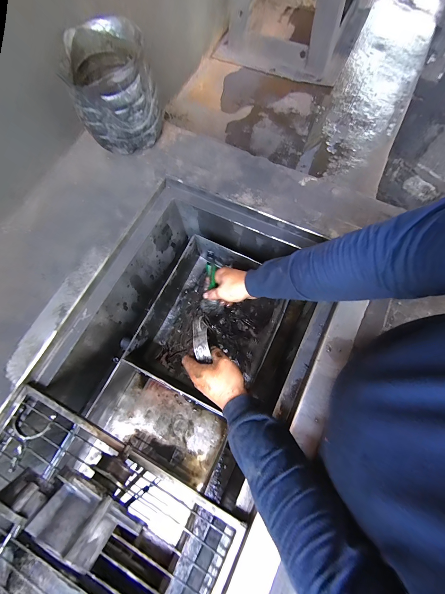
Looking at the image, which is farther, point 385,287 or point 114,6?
point 114,6

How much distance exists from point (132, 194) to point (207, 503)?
58.5cm

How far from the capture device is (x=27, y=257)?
1.626 ft

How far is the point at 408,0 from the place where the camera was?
0.921 meters

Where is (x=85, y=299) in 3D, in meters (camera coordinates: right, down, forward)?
(-0.271, 0.006, 0.494)

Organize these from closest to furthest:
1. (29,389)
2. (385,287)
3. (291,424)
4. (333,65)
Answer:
1. (385,287)
2. (291,424)
3. (29,389)
4. (333,65)

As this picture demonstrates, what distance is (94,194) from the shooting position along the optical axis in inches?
21.22

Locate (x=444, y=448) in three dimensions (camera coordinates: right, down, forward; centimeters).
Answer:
(16.3, 11.1, 18.1)

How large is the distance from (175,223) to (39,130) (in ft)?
1.112

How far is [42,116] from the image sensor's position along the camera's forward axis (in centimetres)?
53.5

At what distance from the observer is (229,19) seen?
0.809 metres

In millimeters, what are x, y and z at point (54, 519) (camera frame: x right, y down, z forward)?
(-199, 264, 293)

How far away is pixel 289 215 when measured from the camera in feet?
1.680

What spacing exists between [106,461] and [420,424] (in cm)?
39.3

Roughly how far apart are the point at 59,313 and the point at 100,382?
0.232m

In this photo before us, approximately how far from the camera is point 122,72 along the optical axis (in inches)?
16.90

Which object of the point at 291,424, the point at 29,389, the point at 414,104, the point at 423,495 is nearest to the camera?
the point at 423,495

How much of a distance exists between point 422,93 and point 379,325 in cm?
122.3

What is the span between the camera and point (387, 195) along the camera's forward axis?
144.3cm

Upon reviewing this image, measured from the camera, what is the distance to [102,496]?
31.2 cm

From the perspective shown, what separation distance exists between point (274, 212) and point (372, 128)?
0.517 m

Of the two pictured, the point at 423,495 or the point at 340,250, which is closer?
the point at 423,495
